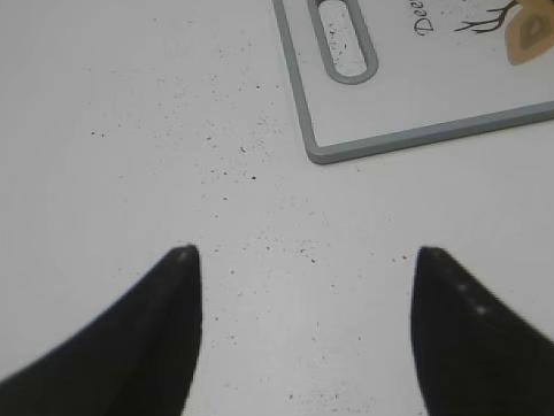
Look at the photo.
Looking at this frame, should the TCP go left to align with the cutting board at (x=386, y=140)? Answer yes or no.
no
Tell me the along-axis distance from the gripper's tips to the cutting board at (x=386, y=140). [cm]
25.7 centimetres
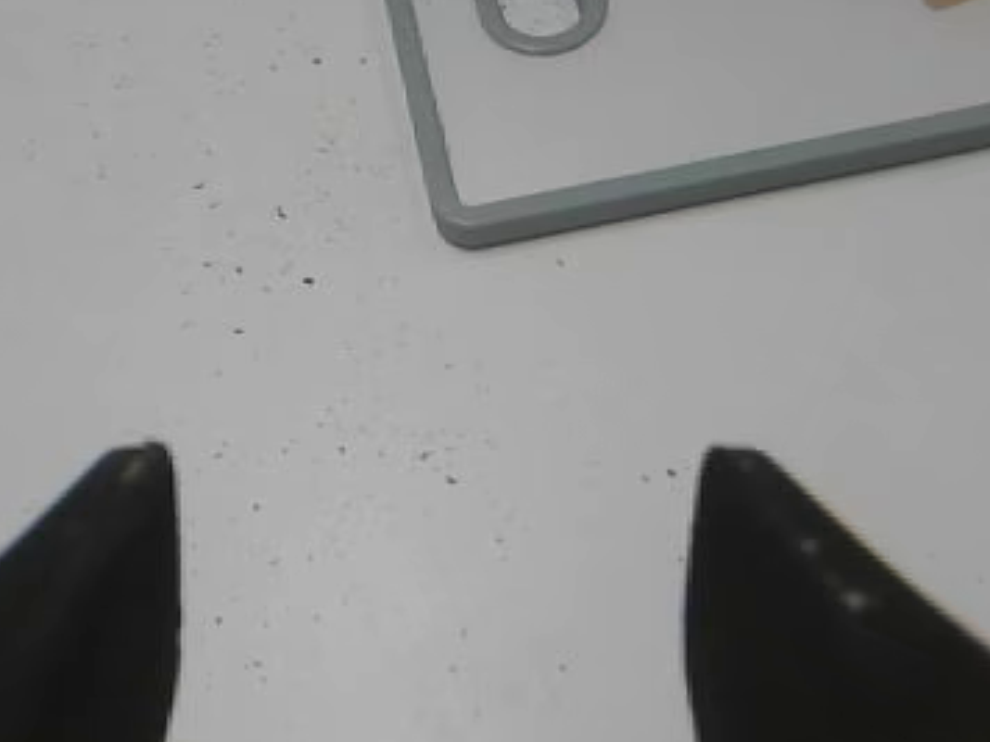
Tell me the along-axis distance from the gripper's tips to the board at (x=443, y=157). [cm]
27.8 centimetres
